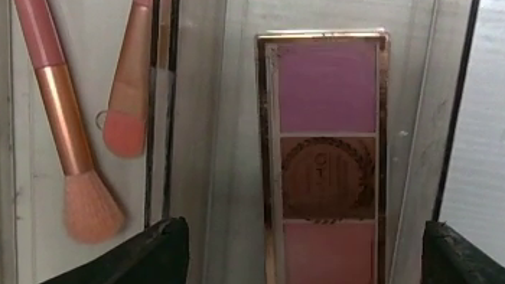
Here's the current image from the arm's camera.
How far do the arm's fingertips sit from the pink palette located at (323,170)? 63 mm
